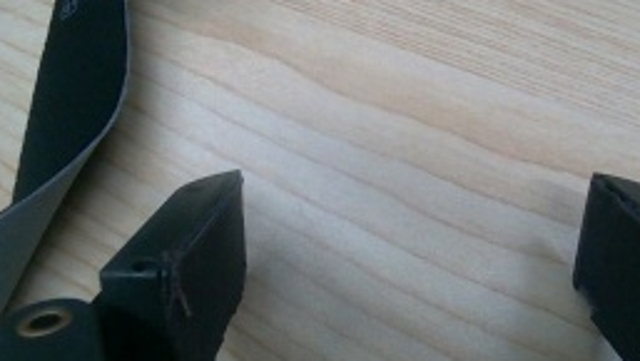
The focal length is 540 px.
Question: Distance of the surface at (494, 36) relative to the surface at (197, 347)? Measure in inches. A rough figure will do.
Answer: It comes to 4 inches.

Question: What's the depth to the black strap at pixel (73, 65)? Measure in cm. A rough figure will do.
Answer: About 13 centimeters from the camera.

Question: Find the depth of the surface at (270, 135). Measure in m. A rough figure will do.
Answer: Around 0.13 meters.

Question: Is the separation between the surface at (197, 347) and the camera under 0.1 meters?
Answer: Yes

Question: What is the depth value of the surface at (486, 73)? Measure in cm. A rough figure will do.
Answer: Roughly 13 centimeters from the viewpoint.

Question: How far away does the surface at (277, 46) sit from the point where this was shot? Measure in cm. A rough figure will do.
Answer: Depth: 14 centimeters.

